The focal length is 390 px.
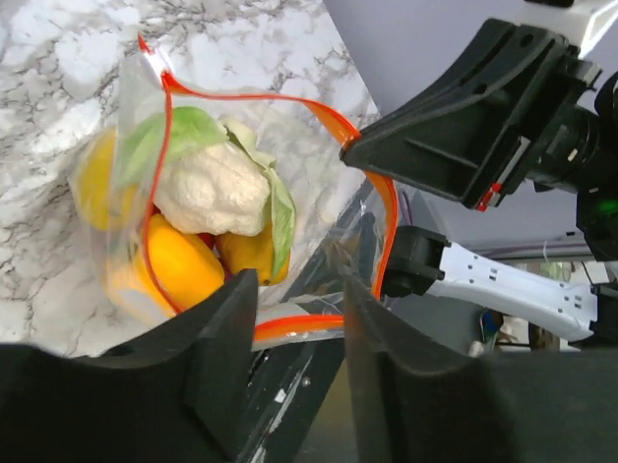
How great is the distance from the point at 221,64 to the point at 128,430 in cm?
47.7

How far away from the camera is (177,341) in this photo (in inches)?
3.18

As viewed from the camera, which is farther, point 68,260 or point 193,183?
point 68,260

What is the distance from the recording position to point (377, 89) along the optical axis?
704 millimetres

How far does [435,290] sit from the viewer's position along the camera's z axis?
483 mm

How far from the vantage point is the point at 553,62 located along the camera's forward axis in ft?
0.657

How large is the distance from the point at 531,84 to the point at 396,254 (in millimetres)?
308

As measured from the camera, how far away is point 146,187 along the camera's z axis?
233 millimetres

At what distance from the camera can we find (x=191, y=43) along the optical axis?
0.437 m

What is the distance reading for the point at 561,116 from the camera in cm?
20.7

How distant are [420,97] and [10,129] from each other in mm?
319

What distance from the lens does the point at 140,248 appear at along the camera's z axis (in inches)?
9.52

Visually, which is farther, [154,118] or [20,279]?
[20,279]

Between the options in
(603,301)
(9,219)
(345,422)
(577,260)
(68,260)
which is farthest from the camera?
(577,260)

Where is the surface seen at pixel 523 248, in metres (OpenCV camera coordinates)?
(0.428, 0.034, 0.761)

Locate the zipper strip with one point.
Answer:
(301,324)

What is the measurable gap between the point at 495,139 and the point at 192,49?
35.8 cm

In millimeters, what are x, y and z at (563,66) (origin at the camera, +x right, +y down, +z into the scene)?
(134, -87, 201)
